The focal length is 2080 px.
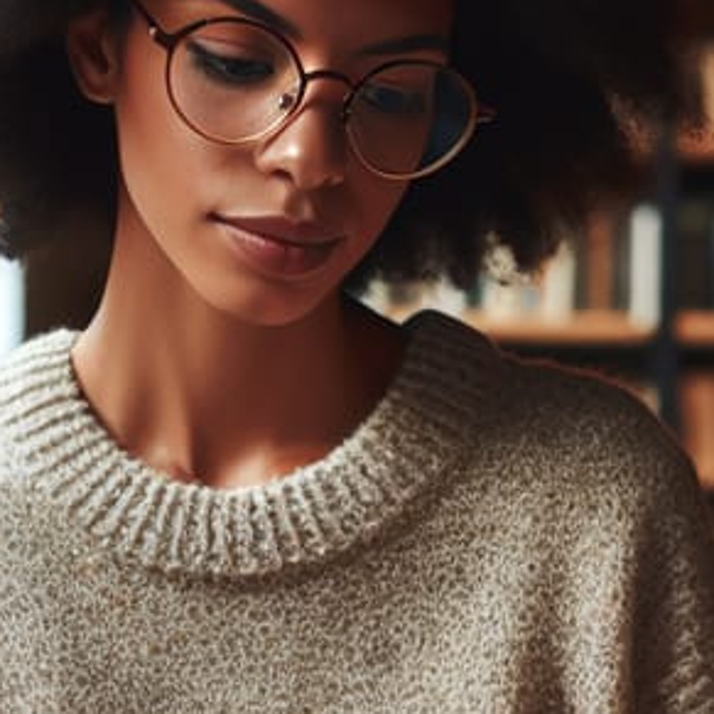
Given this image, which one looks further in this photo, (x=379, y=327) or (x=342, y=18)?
(x=379, y=327)

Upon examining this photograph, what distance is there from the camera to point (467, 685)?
1.07 metres

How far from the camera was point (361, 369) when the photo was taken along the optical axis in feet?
3.88

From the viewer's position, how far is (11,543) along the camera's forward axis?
1093mm

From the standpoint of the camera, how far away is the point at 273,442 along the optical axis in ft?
3.77

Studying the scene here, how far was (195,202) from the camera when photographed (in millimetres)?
1038

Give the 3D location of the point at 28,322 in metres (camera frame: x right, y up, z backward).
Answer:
(-0.77, 0.08, -4.98)

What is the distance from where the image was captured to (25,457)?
1.11 metres

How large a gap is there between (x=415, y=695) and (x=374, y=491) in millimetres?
112

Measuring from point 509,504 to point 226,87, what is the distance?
0.88 ft

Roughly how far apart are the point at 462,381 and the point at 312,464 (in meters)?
0.10

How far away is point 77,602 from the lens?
1.08 metres

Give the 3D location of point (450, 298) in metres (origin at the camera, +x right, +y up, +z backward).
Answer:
(0.21, 0.13, -4.64)

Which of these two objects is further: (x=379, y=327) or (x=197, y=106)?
(x=379, y=327)

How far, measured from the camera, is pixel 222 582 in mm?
1090

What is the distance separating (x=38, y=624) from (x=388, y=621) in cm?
18

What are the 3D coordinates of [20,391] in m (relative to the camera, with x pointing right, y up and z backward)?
(-0.18, -0.02, -1.14)

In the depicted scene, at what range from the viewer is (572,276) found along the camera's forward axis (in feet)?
16.3

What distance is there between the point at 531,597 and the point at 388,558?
8cm

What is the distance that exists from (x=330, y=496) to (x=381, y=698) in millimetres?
111
